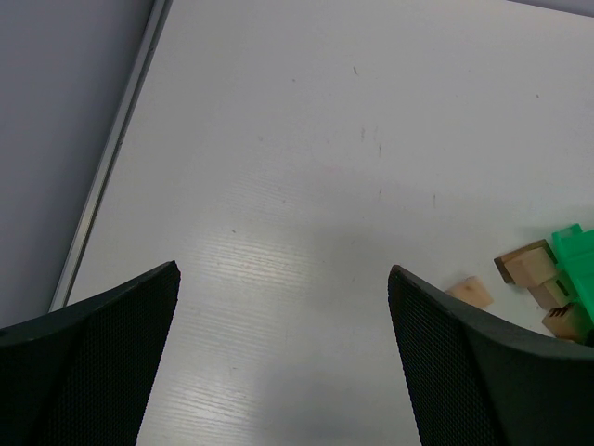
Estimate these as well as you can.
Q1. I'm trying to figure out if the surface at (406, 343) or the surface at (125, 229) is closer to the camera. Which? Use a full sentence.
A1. Between the surface at (125, 229) and the surface at (406, 343), the nearer to the camera turns out to be the surface at (406, 343).

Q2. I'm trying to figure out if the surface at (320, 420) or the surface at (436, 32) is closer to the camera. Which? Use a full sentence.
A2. Between the surface at (436, 32) and the surface at (320, 420), the nearer to the camera turns out to be the surface at (320, 420).

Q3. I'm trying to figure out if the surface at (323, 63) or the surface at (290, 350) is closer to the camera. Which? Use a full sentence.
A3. Between the surface at (290, 350) and the surface at (323, 63), the nearer to the camera turns out to be the surface at (290, 350).

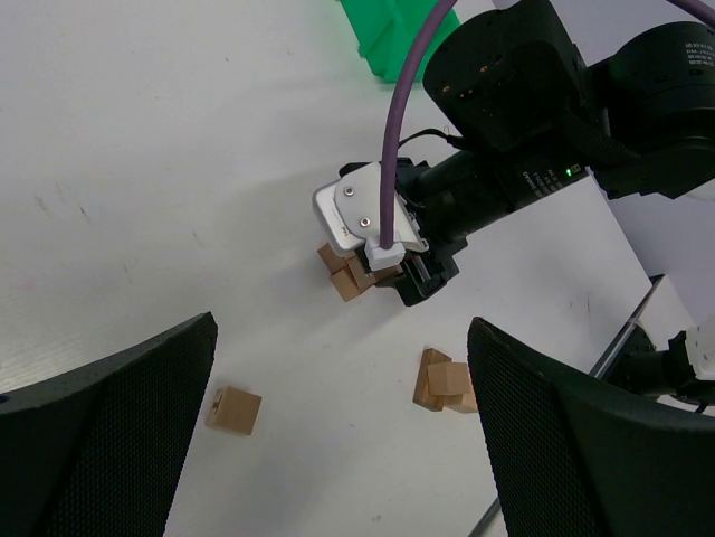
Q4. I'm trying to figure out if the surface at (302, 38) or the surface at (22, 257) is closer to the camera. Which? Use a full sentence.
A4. Between the surface at (22, 257) and the surface at (302, 38), the nearer to the camera turns out to be the surface at (22, 257).

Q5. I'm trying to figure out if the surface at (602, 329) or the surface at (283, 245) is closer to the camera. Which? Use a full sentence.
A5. Between the surface at (283, 245) and the surface at (602, 329), the nearer to the camera turns out to be the surface at (283, 245).

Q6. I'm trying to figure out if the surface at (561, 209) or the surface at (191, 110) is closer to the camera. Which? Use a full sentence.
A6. Between the surface at (191, 110) and the surface at (561, 209), the nearer to the camera turns out to be the surface at (191, 110).

